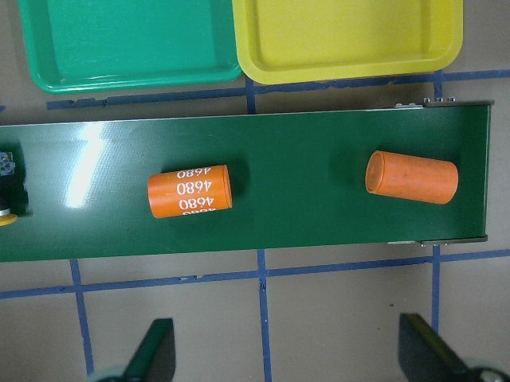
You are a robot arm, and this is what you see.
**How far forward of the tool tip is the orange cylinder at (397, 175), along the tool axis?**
About 229mm.

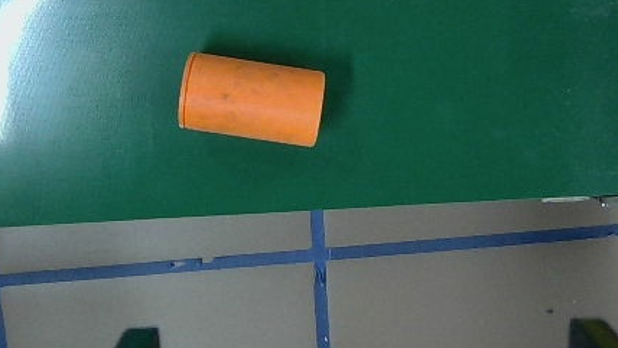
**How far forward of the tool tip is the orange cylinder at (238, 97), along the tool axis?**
About 231mm.

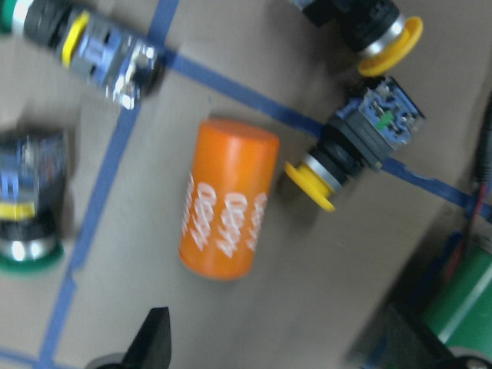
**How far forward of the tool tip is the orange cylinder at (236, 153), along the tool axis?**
About 31mm.

